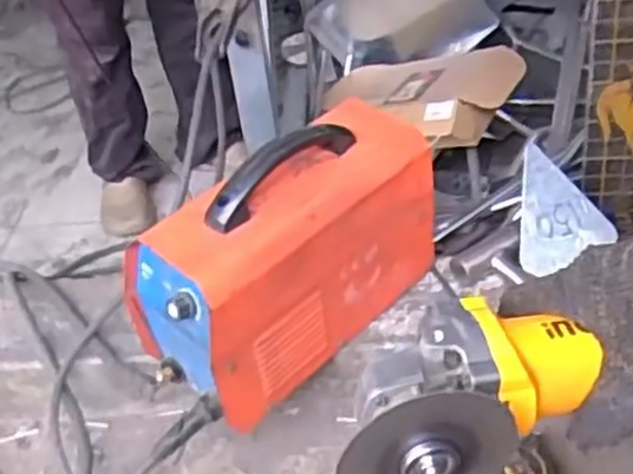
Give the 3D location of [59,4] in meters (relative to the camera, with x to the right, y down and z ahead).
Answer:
(-0.452, -0.410, 1.446)

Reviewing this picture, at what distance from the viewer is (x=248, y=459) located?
3.092 feet

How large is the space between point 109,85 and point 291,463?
36.41 inches

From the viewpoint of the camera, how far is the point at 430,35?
5.784 feet

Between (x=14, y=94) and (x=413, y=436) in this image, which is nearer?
(x=413, y=436)

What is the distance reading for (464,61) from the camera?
1.541 meters

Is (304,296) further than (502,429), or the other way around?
(304,296)

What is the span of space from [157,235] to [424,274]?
0.352 m

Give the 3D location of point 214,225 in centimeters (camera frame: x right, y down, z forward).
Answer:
(-9.9, -1.1, 79.1)

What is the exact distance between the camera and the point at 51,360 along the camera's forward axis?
0.958 metres

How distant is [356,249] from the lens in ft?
2.818

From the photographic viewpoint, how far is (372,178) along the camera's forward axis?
0.848 meters

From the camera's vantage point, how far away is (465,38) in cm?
170.7

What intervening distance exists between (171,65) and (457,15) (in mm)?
615

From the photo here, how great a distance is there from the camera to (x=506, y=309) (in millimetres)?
476

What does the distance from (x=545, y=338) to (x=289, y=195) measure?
416mm

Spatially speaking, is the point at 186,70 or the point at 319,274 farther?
the point at 186,70

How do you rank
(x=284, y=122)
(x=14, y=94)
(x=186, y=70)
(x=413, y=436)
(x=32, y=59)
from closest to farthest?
(x=413, y=436) < (x=186, y=70) < (x=284, y=122) < (x=14, y=94) < (x=32, y=59)

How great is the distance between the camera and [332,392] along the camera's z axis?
0.981m

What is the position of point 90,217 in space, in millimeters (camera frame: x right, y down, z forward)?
(-498, -43, 1808)

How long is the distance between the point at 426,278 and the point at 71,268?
0.917m

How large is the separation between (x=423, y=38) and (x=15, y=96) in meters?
1.141

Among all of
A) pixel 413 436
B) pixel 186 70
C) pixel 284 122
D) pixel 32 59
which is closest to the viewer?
pixel 413 436
